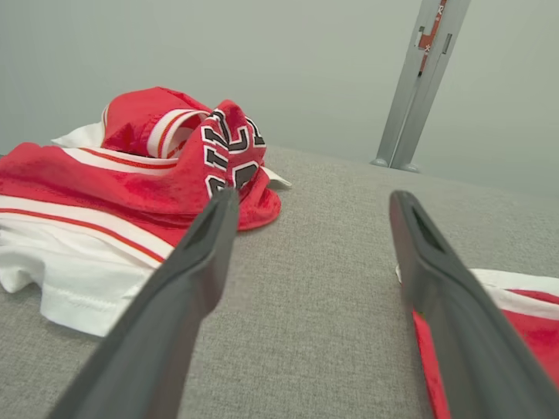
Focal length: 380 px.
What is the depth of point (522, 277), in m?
0.30
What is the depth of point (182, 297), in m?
0.07
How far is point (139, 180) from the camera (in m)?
0.25
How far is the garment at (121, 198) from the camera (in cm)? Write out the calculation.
Actual span ≈ 18.8 cm
Opposite edges: (0, 281), (245, 115)
Span in pixels = √((245 − 0)² + (281 − 115)²) = 296 px
Distance = focal length × actual span ÷ span in pixels = 380 × 18.8 ÷ 296 = 24.1 cm
